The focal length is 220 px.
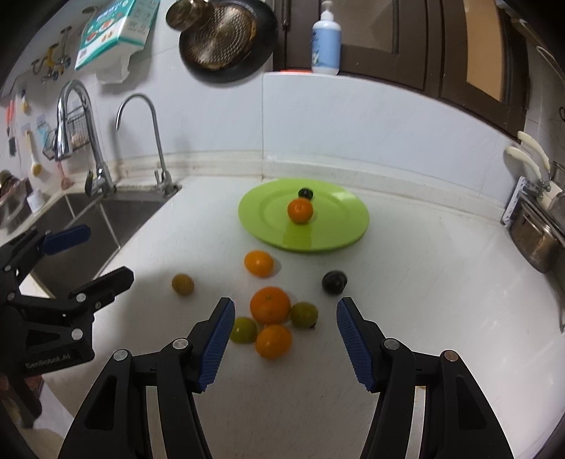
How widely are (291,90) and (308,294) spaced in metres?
0.388

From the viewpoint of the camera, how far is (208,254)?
0.293 metres

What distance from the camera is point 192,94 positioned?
387 millimetres

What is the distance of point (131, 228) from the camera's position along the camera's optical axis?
0.353 metres

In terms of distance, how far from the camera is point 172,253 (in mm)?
292

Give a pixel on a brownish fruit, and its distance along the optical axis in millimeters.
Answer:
(183, 284), 229 millimeters

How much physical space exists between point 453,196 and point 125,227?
74.9 centimetres

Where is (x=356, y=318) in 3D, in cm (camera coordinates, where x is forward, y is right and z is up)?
(9.3, 3.3, -3.5)

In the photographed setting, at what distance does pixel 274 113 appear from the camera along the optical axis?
40.3 centimetres

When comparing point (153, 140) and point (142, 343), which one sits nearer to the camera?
point (142, 343)

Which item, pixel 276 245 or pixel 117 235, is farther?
pixel 117 235

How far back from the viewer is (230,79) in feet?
1.146

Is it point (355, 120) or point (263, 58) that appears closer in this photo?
point (263, 58)

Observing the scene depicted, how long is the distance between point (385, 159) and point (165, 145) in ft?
1.816

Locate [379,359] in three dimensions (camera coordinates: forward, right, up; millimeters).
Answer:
(67, 35, -43)

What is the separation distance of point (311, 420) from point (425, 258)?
28.4 cm

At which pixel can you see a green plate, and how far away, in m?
(338, 230), 0.325 m

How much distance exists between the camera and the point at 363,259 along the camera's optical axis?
0.957 ft

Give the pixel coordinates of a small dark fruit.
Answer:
(305, 193)

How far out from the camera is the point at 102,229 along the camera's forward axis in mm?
357
